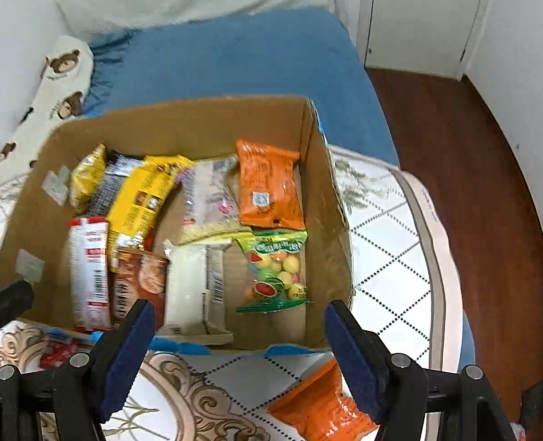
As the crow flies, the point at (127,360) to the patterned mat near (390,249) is 11.6in.
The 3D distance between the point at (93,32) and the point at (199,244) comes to 64.1in.
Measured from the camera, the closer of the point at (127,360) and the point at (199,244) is the point at (127,360).
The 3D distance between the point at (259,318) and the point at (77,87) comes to 50.4in.
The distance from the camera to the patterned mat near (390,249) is 12.0in.
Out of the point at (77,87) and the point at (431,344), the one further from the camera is the point at (77,87).
